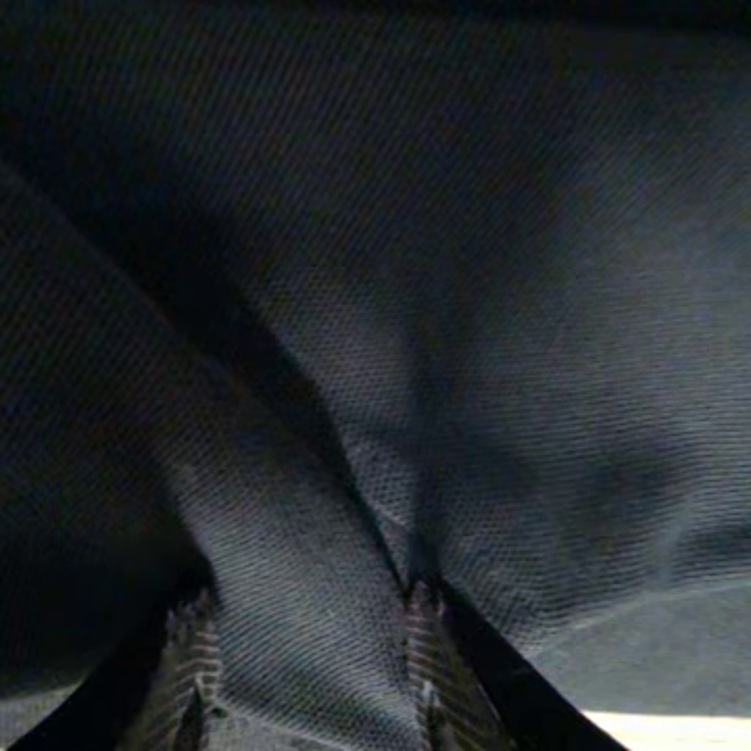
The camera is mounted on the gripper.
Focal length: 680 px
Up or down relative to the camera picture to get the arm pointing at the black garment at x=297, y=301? up
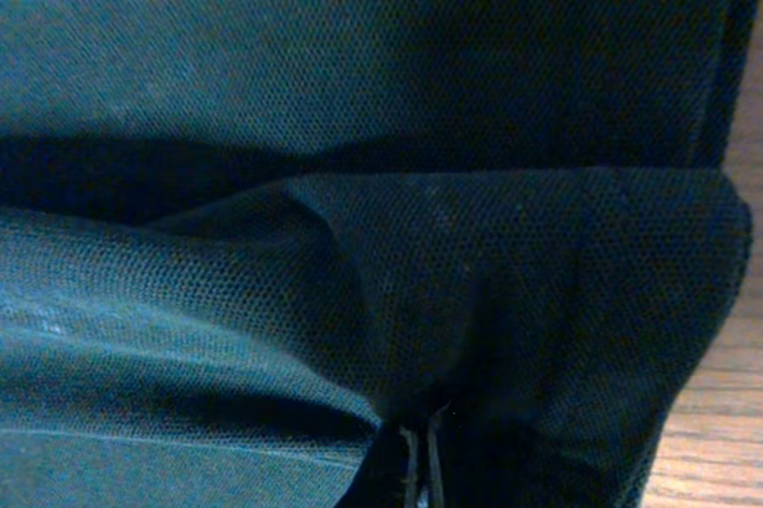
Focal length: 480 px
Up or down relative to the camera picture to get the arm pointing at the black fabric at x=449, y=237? up
